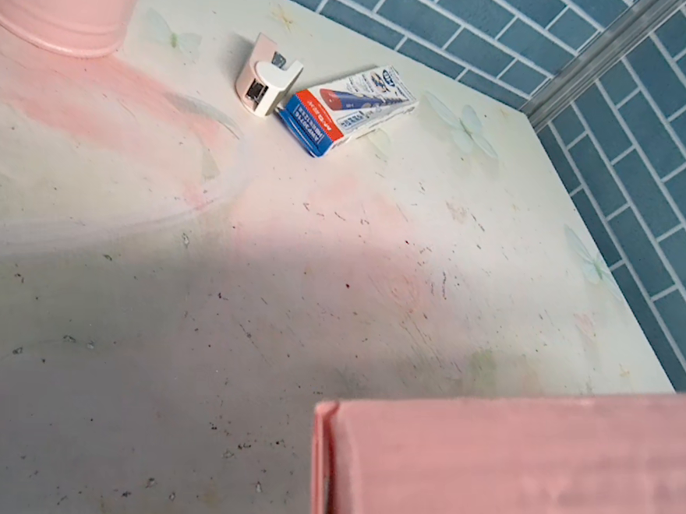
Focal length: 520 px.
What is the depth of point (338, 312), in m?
0.35
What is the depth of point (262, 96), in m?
0.39
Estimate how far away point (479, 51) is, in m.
0.72
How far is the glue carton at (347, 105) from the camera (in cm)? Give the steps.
Actual size ≈ 5.3 cm
Endpoints: (335, 81), (362, 134)
Size in pixels = √((362 − 335)² + (134 − 81)²) = 59 px
Depth = focal length × actual size ÷ size in pixels = 520 × 5.3 ÷ 59 = 46.7 cm
